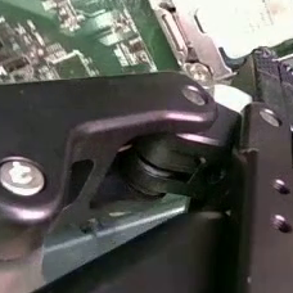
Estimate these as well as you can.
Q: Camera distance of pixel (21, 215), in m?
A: It's about 0.07 m away.
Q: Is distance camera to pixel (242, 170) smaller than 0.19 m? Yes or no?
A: Yes.
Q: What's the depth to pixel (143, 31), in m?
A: 0.23 m or so.
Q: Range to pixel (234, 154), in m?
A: I'd say 0.10 m.
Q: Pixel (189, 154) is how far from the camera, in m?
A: It's about 0.11 m away.
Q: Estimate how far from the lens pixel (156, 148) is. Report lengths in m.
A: Approximately 0.11 m.
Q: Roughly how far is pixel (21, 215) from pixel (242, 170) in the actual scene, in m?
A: Somewhere around 0.04 m.
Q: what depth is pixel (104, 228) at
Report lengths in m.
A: It's roughly 0.30 m from the lens.
